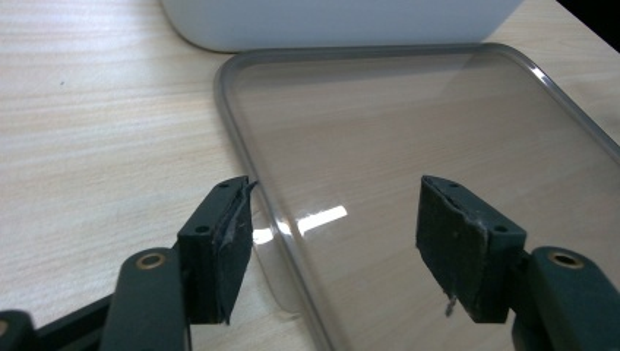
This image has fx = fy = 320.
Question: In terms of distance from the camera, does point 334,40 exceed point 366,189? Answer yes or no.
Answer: Yes.

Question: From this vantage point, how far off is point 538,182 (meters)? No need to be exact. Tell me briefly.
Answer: It's about 0.22 m away.

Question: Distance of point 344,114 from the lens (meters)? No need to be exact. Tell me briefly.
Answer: Maybe 0.19 m.

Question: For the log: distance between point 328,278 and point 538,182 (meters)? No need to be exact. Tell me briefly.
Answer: approx 0.18 m

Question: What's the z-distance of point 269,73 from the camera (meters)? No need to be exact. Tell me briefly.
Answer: I'd say 0.19 m.

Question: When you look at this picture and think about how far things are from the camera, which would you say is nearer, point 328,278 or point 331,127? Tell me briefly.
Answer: Point 328,278, it seems.

